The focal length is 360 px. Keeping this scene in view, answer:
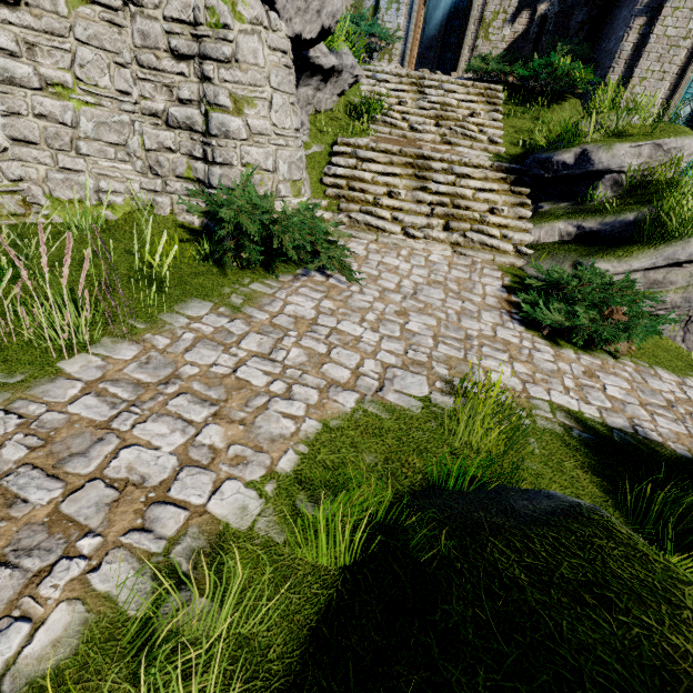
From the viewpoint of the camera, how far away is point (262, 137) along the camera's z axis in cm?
582

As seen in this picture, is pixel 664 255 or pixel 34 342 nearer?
pixel 34 342

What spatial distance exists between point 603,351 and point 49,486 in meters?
6.99

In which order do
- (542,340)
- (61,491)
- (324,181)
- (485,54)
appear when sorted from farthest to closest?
(485,54)
(324,181)
(542,340)
(61,491)

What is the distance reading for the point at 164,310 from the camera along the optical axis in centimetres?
411

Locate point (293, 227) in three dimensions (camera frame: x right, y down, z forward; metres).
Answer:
(-0.75, -1.69, 5.04)

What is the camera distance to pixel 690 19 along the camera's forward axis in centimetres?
944

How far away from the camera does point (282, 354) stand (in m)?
3.93

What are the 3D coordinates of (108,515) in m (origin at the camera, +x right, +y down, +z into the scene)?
(-1.44, 1.02, 2.14)

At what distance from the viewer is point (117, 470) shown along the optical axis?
95.2 inches

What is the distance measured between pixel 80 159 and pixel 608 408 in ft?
28.5

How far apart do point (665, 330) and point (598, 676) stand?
7816 millimetres

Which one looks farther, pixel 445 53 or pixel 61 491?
pixel 445 53

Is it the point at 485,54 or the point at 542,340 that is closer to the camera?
the point at 542,340

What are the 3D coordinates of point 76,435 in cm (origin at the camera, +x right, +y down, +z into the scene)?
(-197, 65, 259)

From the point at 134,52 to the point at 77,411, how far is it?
5.97 metres

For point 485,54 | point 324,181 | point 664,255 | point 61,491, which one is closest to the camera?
point 61,491

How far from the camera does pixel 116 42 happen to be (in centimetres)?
552

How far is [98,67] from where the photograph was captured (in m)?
5.58

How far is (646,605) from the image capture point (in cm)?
153

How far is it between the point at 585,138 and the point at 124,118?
9102 mm

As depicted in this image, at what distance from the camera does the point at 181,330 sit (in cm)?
393

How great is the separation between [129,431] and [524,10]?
1767cm
